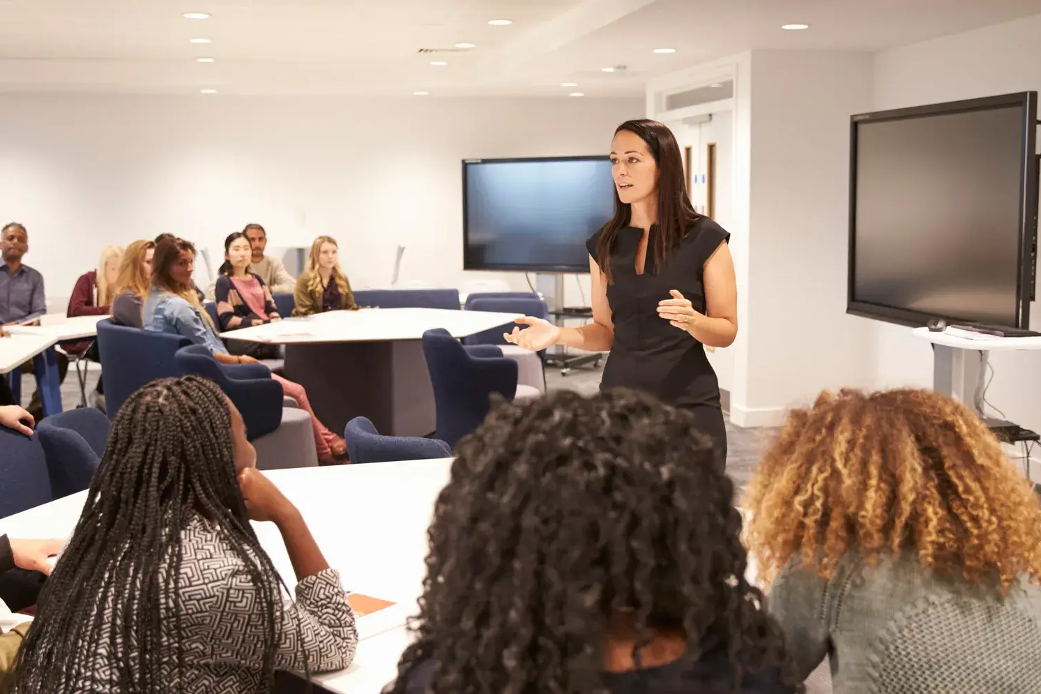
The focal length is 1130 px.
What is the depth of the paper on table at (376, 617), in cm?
201.8
